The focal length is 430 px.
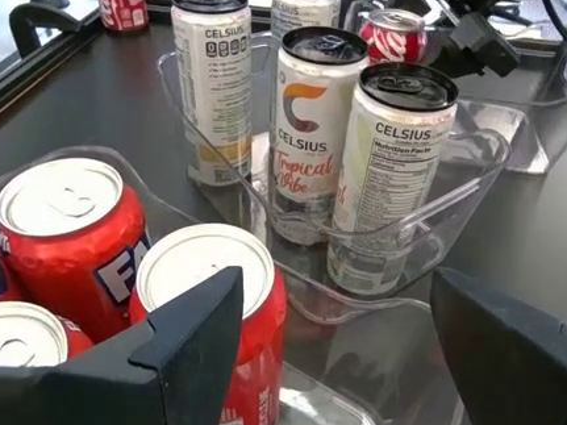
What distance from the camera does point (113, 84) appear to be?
54.6cm

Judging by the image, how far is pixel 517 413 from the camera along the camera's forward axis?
2.71 inches

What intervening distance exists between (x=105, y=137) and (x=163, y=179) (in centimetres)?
10.0

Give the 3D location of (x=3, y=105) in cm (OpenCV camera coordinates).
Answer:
(-31.9, -12.1, 49.3)

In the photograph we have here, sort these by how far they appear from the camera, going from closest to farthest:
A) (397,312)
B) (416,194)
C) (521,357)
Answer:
1. (521,357)
2. (416,194)
3. (397,312)

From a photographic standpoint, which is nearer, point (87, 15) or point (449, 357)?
point (449, 357)

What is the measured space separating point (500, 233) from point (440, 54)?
0.554 feet

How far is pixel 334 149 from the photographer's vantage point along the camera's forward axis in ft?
0.92

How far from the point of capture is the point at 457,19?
0.36 meters

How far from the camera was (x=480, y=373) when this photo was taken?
0.08 m

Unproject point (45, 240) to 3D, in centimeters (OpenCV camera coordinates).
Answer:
(-10.3, 1.2, 18.7)

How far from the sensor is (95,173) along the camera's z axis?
8.54 inches

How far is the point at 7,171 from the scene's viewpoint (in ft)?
1.35

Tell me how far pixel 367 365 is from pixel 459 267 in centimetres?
12.7

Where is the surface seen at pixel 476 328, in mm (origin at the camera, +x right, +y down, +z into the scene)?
(38, 23, 81)

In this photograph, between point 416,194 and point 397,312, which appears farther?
point 397,312

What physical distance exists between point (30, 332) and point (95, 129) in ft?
1.20

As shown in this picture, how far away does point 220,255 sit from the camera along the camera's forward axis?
0.590 ft

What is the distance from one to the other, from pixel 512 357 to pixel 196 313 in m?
0.06

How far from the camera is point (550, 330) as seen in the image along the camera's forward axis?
6.9 centimetres

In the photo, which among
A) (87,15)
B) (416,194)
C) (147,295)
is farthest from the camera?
(87,15)

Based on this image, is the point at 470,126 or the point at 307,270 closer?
the point at 307,270

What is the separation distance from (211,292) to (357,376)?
0.22m
